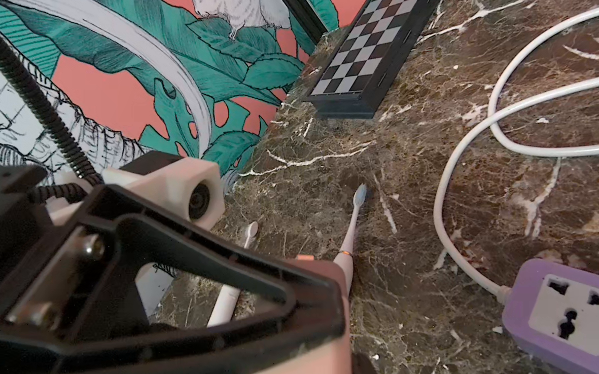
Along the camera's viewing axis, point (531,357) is 22 centimetres out.
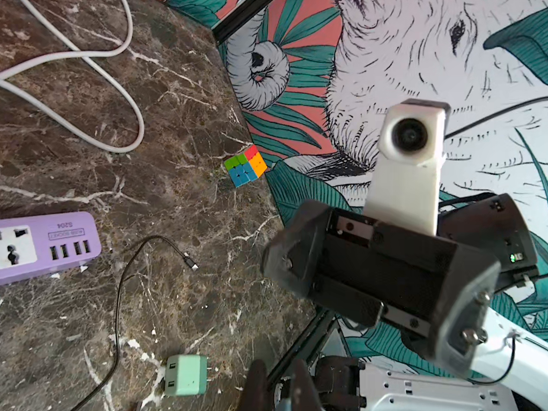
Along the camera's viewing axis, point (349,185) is 75 centimetres out.
